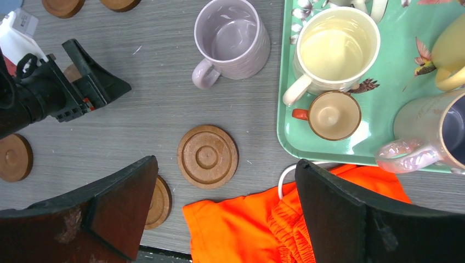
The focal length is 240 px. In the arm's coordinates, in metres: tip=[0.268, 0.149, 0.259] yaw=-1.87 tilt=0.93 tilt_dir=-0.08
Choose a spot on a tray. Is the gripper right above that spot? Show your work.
Tray: at (415, 20)
Going straight down, the gripper lands at: (268, 148)
Offset right in the image: about 0.206 m
Offset up in the image: about 0.181 m
Image right, in the arm's axes = (cos(yaw), sin(yaw)) = (cos(-1.87), sin(-1.87)) = (-0.295, -0.956)
Image up, in the arm's axes = (-sin(yaw), cos(yaw)) = (0.956, -0.295)
Move = offset right * image right + offset up * image up = 0.206 * (-0.295, -0.956) + 0.181 * (0.956, -0.295) = (0.112, -0.250) m
Goal = tip + move = (0.268, 0.149) + (0.112, -0.250) = (0.380, -0.101) m
Length of the move = sqrt(0.112^2 + (-0.250)^2) = 0.274 m
Lined up (within 0.02 m)? 0.274 >= 0.02, so no
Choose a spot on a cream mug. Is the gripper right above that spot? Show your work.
Cream mug: at (430, 118)
Going straight down, the gripper lands at: (268, 148)
Offset right in the image: about 0.178 m
Offset up in the image: about 0.038 m
Image right, in the arm's axes = (cos(yaw), sin(yaw)) = (cos(-1.87), sin(-1.87)) = (-0.295, -0.956)
Image up, in the arm's axes = (-sin(yaw), cos(yaw)) = (0.956, -0.295)
Move = offset right * image right + offset up * image up = 0.178 * (-0.295, -0.956) + 0.038 * (0.956, -0.295) = (-0.016, -0.181) m
Goal = tip + move = (0.268, 0.149) + (-0.016, -0.181) = (0.252, -0.032) m
Length of the move = sqrt((-0.016)^2 + (-0.181)^2) = 0.182 m
Lined up (within 0.02 m)? 0.182 >= 0.02, so no
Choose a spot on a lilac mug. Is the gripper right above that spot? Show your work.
Lilac mug: at (231, 36)
Going straight down, the gripper lands at: (268, 148)
Offset right in the image: about -0.058 m
Offset up in the image: about 0.186 m
Image right, in the arm's axes = (cos(yaw), sin(yaw)) = (cos(-1.87), sin(-1.87)) = (-0.295, -0.956)
Image up, in the arm's axes = (-sin(yaw), cos(yaw)) = (0.956, -0.295)
Move = offset right * image right + offset up * image up = -0.058 * (-0.295, -0.956) + 0.186 * (0.956, -0.295) = (0.195, 0.001) m
Goal = tip + move = (0.268, 0.149) + (0.195, 0.001) = (0.463, 0.150) m
Length of the move = sqrt(0.195^2 + 0.001^2) = 0.195 m
Lined up (within 0.02 m)? 0.195 >= 0.02, so no
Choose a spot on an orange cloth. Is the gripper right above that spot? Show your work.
Orange cloth: at (247, 228)
Going straight down, the gripper lands at: (268, 148)
Offset right in the image: about -0.032 m
Offset up in the image: about -0.128 m
Image right, in the arm's axes = (cos(yaw), sin(yaw)) = (cos(-1.87), sin(-1.87)) = (-0.295, -0.956)
Image up, in the arm's axes = (-sin(yaw), cos(yaw)) = (0.956, -0.295)
Move = offset right * image right + offset up * image up = -0.032 * (-0.295, -0.956) + (-0.128) * (0.956, -0.295) = (-0.113, 0.068) m
Goal = tip + move = (0.268, 0.149) + (-0.113, 0.068) = (0.155, 0.217) m
Length of the move = sqrt((-0.113)^2 + 0.068^2) = 0.132 m
Lined up (within 0.02 m)? 0.132 >= 0.02, so no
